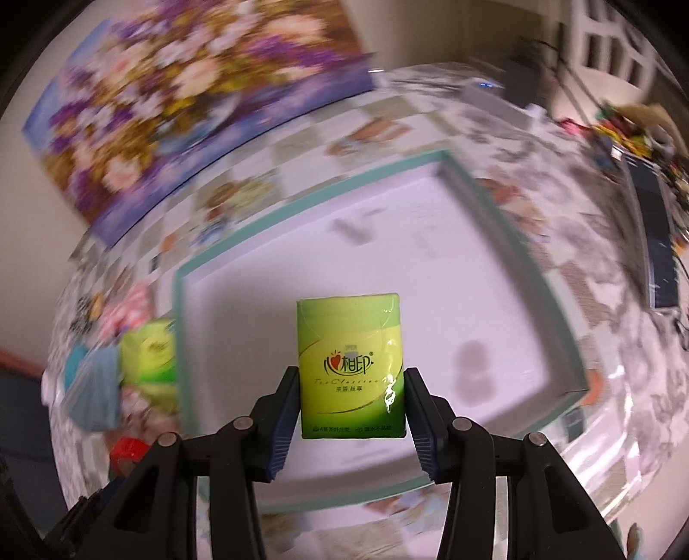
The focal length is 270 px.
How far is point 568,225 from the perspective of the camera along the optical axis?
17.8 centimetres

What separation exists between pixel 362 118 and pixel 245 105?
0.179 meters

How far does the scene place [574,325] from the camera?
15.3 cm

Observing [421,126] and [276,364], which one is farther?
[421,126]

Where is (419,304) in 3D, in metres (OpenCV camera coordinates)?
(0.052, 0.001, 0.189)

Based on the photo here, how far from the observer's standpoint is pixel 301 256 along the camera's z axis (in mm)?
227

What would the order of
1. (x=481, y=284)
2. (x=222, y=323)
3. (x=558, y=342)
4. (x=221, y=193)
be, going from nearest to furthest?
(x=558, y=342) → (x=481, y=284) → (x=222, y=323) → (x=221, y=193)

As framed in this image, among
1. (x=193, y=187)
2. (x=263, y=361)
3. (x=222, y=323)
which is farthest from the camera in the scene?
(x=193, y=187)

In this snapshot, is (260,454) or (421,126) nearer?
(260,454)

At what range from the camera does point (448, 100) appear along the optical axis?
0.885 feet

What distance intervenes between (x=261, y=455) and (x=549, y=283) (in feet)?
0.733

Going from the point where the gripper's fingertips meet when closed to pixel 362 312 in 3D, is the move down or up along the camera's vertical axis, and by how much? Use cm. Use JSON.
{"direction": "up", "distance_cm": 3.3}

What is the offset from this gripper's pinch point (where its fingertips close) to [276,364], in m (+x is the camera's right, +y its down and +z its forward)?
(-0.058, 0.012, 0.071)

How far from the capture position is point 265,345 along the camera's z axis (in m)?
0.208

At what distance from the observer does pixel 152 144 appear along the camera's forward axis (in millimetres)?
275

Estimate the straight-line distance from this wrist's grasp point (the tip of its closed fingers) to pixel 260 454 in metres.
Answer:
0.069

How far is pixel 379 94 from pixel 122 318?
17.74 inches

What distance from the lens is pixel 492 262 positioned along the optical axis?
0.604 feet

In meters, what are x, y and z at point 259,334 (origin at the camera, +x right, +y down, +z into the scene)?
(-0.075, 0.026, 0.212)

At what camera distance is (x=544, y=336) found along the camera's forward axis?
151mm

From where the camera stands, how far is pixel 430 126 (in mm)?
255

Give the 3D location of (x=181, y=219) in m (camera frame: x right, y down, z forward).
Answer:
(-0.237, -0.119, 0.308)

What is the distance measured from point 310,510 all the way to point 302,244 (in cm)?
21.2

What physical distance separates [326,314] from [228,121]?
379mm

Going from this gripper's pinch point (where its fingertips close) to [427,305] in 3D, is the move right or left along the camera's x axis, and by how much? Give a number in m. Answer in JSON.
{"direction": "right", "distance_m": 0.056}

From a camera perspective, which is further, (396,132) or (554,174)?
(396,132)

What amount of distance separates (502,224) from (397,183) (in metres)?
0.101
